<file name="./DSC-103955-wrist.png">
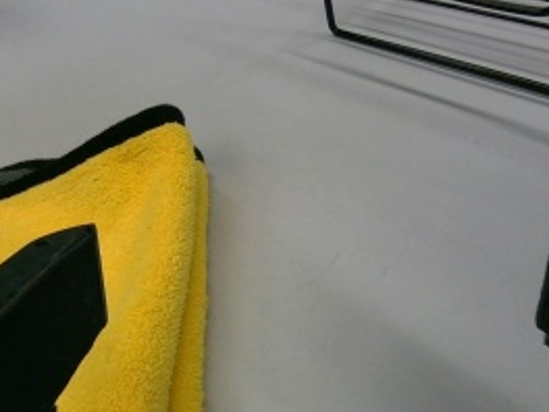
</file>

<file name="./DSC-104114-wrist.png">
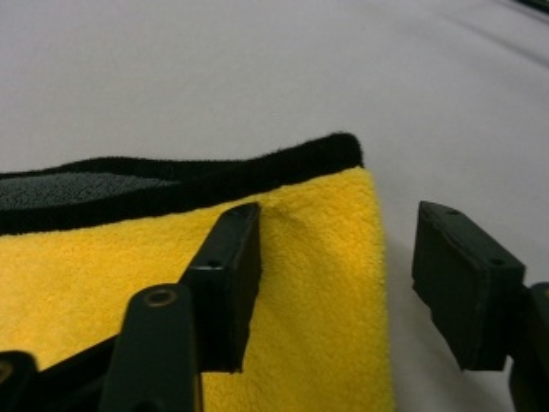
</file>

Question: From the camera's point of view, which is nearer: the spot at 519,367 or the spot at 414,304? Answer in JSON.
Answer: {"answer": "spot at 519,367"}

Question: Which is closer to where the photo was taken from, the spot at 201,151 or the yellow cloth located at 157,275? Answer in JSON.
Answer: {"answer": "yellow cloth located at 157,275"}

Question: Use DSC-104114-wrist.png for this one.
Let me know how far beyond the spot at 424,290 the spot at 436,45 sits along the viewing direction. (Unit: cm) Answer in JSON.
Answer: {"answer_cm": 6.7}

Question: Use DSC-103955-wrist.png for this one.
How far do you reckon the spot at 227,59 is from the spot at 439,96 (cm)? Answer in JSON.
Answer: {"answer_cm": 13.2}

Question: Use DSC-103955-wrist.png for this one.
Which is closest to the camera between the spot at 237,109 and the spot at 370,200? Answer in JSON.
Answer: {"answer": "spot at 370,200"}

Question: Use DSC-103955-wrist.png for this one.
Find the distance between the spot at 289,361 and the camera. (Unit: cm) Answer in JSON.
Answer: {"answer_cm": 15.1}

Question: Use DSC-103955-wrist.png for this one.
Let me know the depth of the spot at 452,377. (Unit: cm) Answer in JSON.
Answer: {"answer_cm": 13.6}

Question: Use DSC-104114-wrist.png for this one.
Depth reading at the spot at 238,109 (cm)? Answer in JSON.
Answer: {"answer_cm": 16.6}

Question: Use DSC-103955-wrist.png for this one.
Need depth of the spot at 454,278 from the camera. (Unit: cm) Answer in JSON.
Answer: {"answer_cm": 15.7}

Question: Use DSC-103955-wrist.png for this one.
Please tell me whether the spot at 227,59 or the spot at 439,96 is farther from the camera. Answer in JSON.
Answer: {"answer": "spot at 227,59"}

